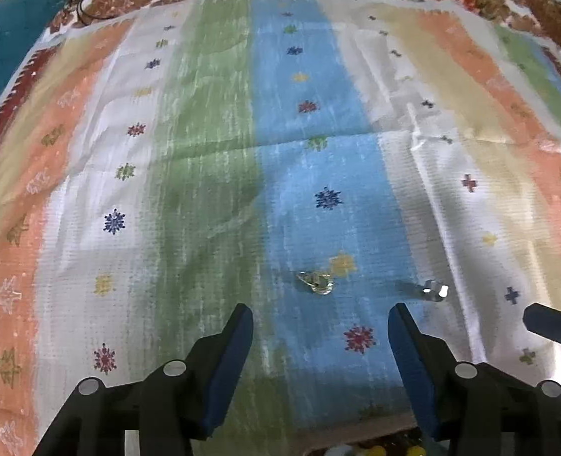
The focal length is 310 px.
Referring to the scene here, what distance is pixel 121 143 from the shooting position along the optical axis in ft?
0.946

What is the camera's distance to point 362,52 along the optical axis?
35.9 cm

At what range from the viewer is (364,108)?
30.4 cm

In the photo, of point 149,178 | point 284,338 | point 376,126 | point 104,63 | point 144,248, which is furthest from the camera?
point 104,63

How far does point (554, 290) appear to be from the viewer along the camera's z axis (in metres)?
0.206

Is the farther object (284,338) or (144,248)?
(144,248)

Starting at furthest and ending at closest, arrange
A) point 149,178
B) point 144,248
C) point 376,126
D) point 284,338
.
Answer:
point 376,126 → point 149,178 → point 144,248 → point 284,338

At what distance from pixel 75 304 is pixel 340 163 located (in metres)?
0.262

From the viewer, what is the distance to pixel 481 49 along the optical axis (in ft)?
1.353

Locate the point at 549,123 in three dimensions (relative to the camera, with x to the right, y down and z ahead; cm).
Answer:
(41.7, -17.3, 32.7)

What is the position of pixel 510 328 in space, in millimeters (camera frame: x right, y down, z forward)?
(188, 84, 192)

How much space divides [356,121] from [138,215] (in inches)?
8.97

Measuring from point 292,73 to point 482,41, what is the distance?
42.9cm

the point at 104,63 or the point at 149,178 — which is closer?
the point at 149,178

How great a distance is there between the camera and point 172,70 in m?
0.341

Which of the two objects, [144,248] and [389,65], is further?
[389,65]

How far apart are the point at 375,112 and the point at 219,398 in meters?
0.305

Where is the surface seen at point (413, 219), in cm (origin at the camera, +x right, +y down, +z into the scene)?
(11.2, -0.7, 24.3)

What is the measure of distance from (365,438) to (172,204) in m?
0.225

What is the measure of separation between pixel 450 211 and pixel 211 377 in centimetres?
24.5

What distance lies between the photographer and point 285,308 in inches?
8.42

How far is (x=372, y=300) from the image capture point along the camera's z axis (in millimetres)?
216

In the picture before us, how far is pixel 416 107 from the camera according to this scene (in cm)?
30.6
